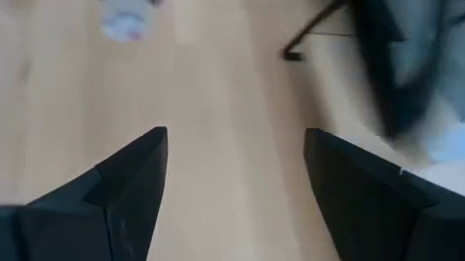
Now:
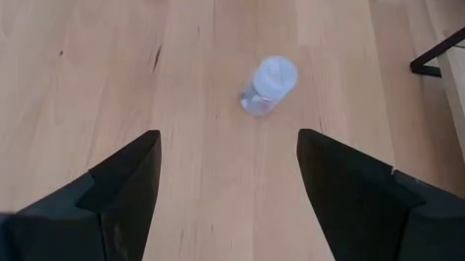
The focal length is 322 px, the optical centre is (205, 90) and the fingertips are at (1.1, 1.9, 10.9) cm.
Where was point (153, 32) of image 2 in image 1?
[19, 44]
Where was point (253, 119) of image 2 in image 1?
[139, 115]
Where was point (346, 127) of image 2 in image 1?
[229, 115]
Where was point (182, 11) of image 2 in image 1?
[52, 18]
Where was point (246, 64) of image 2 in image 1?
[126, 66]
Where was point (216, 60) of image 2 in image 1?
[96, 66]
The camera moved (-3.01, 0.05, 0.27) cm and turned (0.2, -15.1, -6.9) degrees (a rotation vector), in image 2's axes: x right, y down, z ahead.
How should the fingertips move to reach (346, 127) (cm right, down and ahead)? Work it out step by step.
Same point in image 1: (229, 115)
Lens distortion: small
Without the rotation = (229, 115) rotated by (-0.2, 15.1, 6.9) degrees = (314, 126)
Shift in x = 314 − 346 = -32 px
Pixels from centre = 314 − 205 = 109 px
Depth = (focal length × move right − pixels from centre × move ahead) / shift = (322 × (-3.01) − 109 × 0.27) / (-32) = (-969.22 − 29.43) / (-32) = -998.65 / (-32) = 31.2 cm
Right of the camera = (x − centre x) × depth / focal length = (346 − 205) × 31.2 / 322 = 13.7 cm
Down from the camera = (y − centre y) × depth / focal length = (127 − 90) × 31.2 / 322 = 3.6 cm
Offset = (right, down, depth) − fingertips = (13.7, 3.6, 31.2) − (1.1, 1.9, 10.9) = (12.6, 1.7, 20.3) cm
Would closing now pinch that exact spot? no
